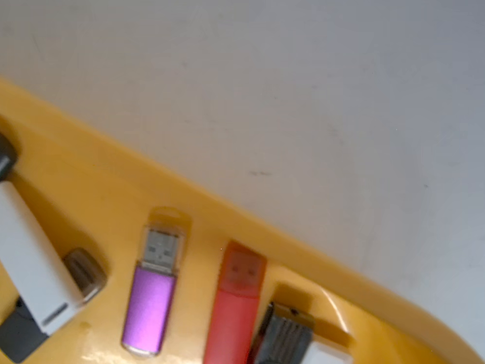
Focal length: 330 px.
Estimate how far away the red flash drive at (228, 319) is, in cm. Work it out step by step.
Actual span ≈ 1.7 cm
Endpoints: (211, 316), (254, 325)
Span in pixels = √((254 − 211)² + (325 − 316)²) = 44 px
Depth = focal length × actual span ÷ span in pixels = 330 × 1.7 ÷ 44 = 12.8 cm
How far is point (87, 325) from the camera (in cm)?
14.4
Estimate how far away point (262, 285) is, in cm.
12.7
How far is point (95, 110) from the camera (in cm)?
12.7
